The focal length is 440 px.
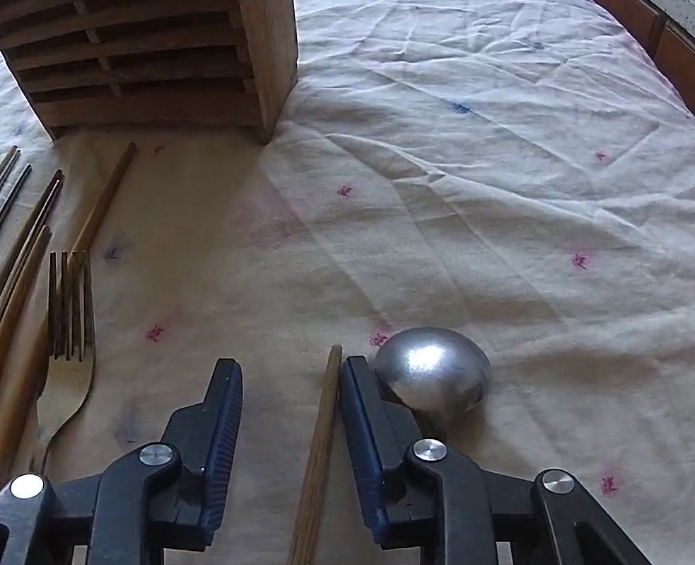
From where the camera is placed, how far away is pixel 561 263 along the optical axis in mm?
148

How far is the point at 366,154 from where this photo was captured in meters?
0.180

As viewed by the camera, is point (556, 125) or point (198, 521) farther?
point (556, 125)

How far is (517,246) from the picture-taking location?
0.501 feet

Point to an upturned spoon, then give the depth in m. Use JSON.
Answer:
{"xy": [430, 368], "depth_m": 0.125}

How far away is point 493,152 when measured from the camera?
0.180m

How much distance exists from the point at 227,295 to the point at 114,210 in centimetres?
7.3

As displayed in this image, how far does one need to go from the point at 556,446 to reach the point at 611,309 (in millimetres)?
55

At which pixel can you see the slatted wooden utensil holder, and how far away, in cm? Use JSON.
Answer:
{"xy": [136, 8], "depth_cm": 13.2}

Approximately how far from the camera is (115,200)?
172mm

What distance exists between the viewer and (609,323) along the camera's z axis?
135mm

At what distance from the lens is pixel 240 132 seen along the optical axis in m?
0.193

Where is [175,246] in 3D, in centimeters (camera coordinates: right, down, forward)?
(-6.6, -1.4, 15.8)

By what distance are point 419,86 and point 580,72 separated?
0.111 m

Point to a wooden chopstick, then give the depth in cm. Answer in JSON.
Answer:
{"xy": [320, 446], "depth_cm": 11.9}

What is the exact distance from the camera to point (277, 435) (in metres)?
0.121

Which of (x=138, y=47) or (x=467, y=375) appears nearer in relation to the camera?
(x=467, y=375)

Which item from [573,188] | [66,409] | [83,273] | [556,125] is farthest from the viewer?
[556,125]

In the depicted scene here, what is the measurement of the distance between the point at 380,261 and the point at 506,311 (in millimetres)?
47

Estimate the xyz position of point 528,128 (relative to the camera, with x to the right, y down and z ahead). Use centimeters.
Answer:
(8.9, -7.2, 18.8)
